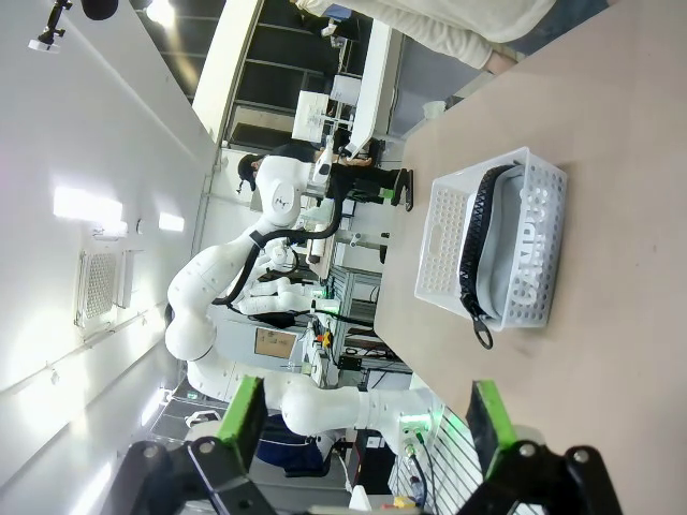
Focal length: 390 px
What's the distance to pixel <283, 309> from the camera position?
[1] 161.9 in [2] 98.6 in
2

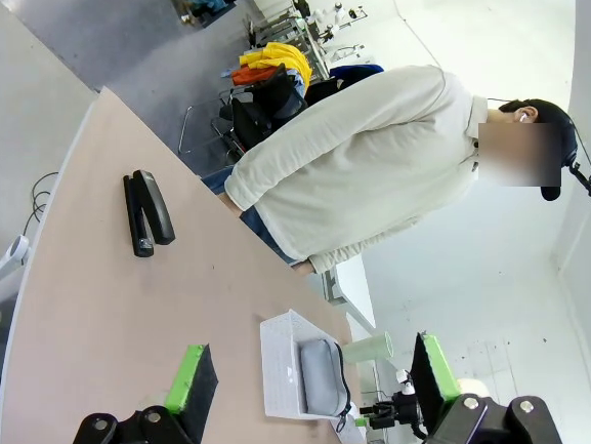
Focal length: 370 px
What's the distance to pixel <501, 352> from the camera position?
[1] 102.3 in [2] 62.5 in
1

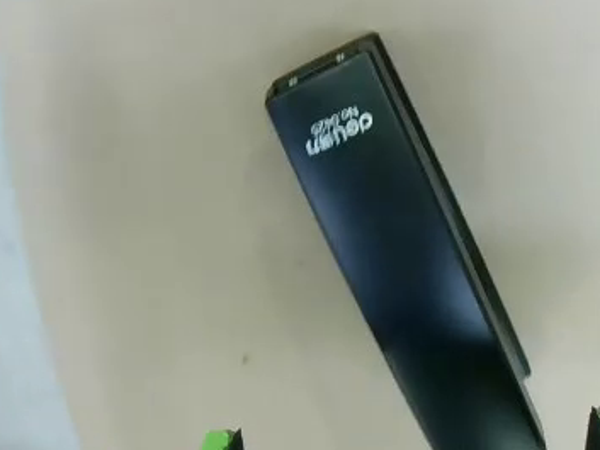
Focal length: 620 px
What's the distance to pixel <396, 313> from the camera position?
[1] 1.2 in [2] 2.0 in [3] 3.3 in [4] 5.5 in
4

